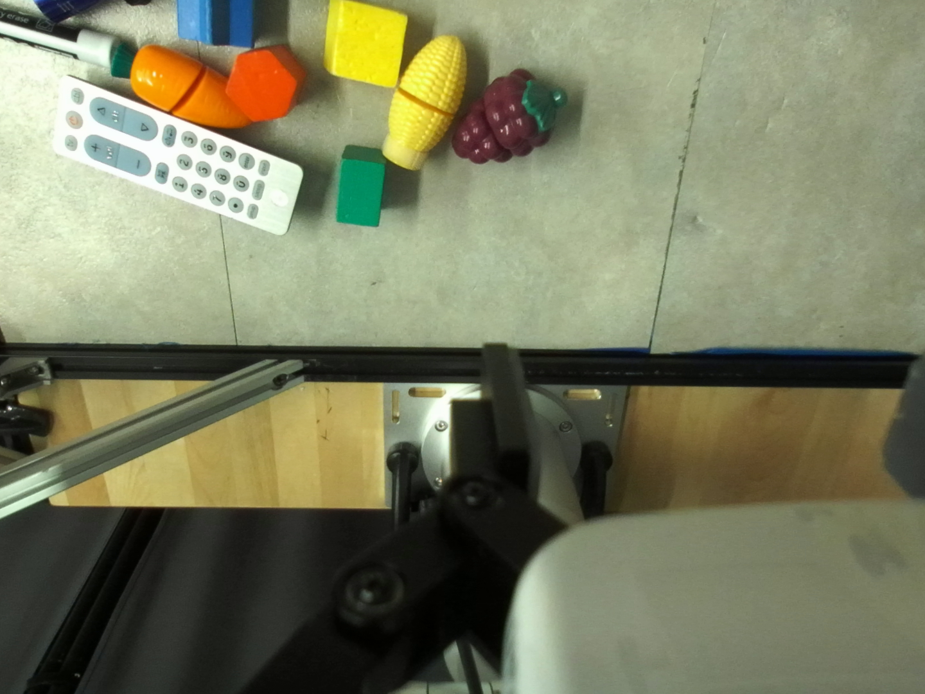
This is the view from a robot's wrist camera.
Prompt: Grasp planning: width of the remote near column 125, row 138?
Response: 0.047 metres or so.

